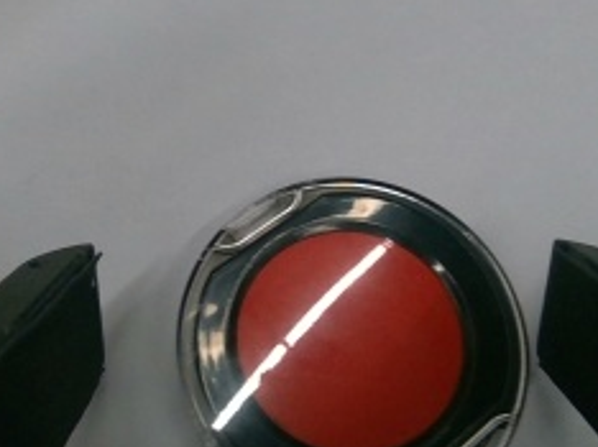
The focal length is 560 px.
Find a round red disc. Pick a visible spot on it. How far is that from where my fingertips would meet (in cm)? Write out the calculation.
Where the fingertips would meet: pixel (315, 271), depth ≈ 11.2 cm
Round red disc: pixel (348, 318), depth ≈ 9.9 cm
Forward = object depth − fingertip depth = 9.9 − 11.2 = -1.3 cm
Right of the fingertips ≈ 0.5 cm
Down from the fingertips ≈ 0.7 cm
Total distance = √(forward² + right² + down²) = √((-1.3)² + 0.5² + 0.7²) = 1.6 cm
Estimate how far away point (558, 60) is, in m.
0.13
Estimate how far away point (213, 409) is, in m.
0.09
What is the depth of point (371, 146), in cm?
12.4
